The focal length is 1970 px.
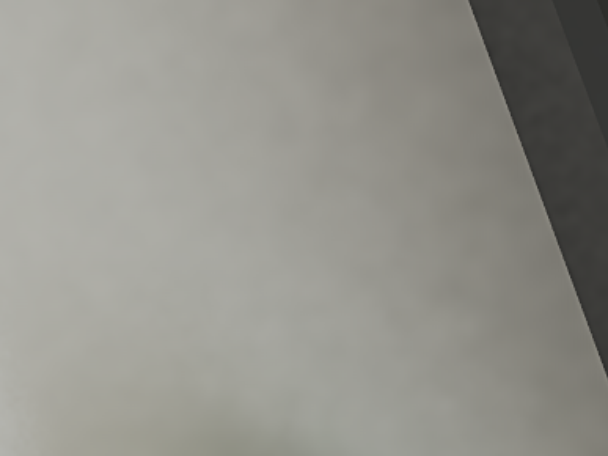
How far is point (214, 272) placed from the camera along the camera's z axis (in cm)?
47.5

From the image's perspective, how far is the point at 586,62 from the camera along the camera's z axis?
0.36 metres

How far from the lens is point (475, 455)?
469 millimetres

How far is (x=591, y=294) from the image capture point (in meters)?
0.45

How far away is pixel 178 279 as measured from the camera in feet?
1.56

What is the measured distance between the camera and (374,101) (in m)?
0.48

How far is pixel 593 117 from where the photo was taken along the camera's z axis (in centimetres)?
35.8
